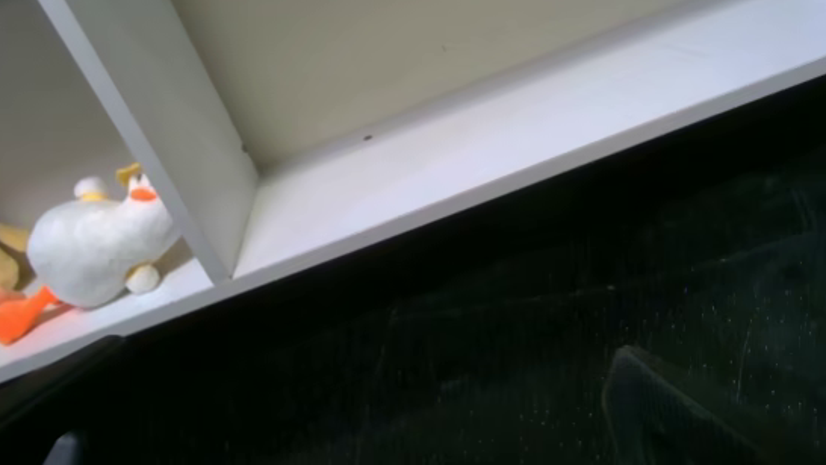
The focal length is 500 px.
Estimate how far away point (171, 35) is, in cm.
38.2
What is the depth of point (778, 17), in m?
0.363
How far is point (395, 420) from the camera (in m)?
0.294
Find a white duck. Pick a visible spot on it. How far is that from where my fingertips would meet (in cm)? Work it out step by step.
Where the fingertips would meet: pixel (372, 349), depth ≈ 9.9 cm
White duck: pixel (99, 240), depth ≈ 33.9 cm
Ahead = object depth − fingertip depth = 33.9 − 9.9 = 24.0 cm
Right of the fingertips ≈ -18.7 cm
Down from the fingertips ≈ -0.1 cm
Total distance = √(ahead² + right² + down²) = √(24.0² + (-18.7)² + (-0.1)²) = 30.4 cm
